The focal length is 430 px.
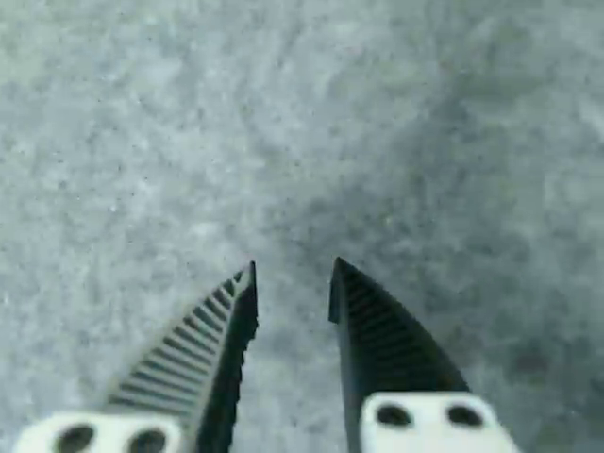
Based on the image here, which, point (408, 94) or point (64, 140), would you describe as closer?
point (408, 94)

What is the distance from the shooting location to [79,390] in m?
0.16

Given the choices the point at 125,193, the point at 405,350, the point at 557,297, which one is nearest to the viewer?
the point at 405,350

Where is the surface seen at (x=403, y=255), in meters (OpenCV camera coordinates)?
(0.033, 0.009, 0.137)

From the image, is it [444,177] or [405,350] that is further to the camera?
[444,177]

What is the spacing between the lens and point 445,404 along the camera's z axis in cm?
7.6

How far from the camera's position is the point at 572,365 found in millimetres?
125

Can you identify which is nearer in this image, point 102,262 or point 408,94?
point 408,94

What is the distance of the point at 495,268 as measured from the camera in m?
0.13

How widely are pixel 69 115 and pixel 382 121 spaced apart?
0.12m

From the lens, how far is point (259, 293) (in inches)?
5.76

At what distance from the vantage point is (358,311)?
0.11 meters

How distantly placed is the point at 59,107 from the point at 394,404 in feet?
0.54

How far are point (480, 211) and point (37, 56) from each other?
17.8 centimetres

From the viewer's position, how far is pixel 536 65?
0.13 metres

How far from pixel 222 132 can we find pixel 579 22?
4.69 inches

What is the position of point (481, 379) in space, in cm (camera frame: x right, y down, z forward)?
(5.5, 4.7, 13.0)

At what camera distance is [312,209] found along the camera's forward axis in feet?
0.47

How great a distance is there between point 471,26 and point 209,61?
0.293 feet

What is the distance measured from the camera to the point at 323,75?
0.14 m

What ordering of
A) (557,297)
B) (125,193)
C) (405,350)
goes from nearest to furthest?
(405,350), (557,297), (125,193)

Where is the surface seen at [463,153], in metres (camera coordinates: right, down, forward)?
(0.052, -0.023, 0.134)

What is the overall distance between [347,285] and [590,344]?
0.07m
